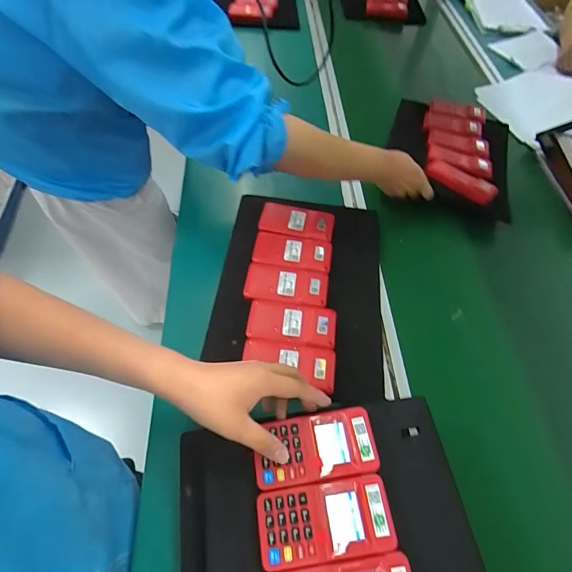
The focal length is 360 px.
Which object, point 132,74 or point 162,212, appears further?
point 162,212

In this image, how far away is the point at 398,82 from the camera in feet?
3.734

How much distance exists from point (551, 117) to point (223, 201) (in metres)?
0.755

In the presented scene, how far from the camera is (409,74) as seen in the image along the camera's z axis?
122.0cm

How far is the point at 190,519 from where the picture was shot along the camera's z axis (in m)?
0.369

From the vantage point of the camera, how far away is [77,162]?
67.5 centimetres

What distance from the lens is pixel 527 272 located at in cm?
64.5

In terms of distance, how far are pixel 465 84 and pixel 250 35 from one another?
2.551ft

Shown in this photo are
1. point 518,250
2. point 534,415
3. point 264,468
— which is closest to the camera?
point 264,468

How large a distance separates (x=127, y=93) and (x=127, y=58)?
43 millimetres

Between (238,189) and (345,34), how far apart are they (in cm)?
54.7

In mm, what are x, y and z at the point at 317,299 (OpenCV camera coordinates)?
(46, 20, 519)

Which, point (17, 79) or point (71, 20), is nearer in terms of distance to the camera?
point (71, 20)

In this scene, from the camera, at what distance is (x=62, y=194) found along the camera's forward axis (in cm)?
71.5

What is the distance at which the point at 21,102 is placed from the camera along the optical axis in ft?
1.844

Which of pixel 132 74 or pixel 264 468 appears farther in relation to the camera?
pixel 132 74

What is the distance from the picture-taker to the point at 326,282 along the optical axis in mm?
539

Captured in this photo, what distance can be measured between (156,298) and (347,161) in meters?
0.794

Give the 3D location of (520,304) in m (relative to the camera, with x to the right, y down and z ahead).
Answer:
(0.443, 0.036, 0.672)

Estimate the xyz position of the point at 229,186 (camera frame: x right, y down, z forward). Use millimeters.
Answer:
(-114, -201, 717)

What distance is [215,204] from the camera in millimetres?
761

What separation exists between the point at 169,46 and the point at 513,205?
2.426ft

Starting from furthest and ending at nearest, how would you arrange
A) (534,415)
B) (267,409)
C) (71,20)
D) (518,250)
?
(534,415) → (518,250) → (71,20) → (267,409)
